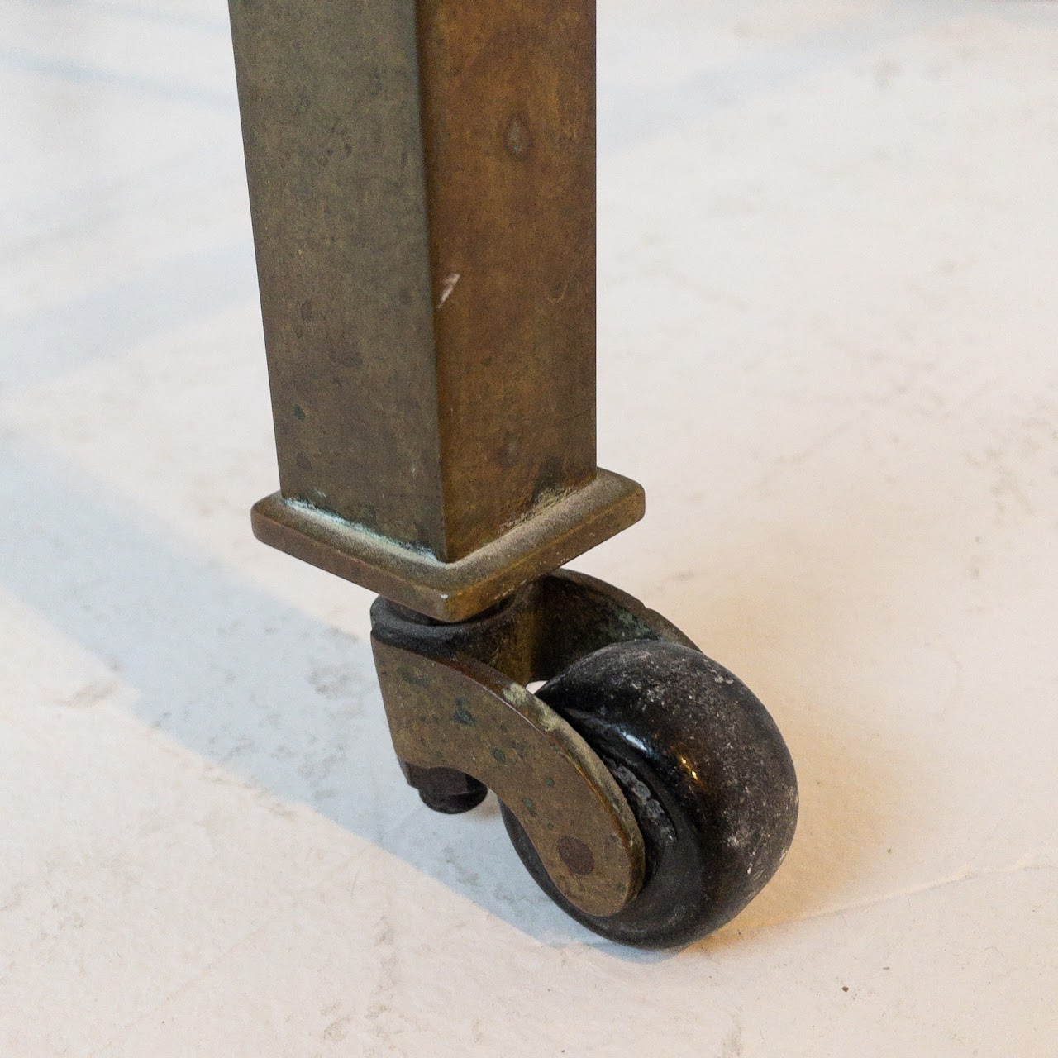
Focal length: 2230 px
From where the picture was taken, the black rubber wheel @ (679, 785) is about 26.6 cm away.
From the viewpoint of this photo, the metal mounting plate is 26.6 cm away.
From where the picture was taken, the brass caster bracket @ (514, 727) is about 26.8 cm away.
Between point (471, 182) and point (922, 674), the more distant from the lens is point (922, 674).
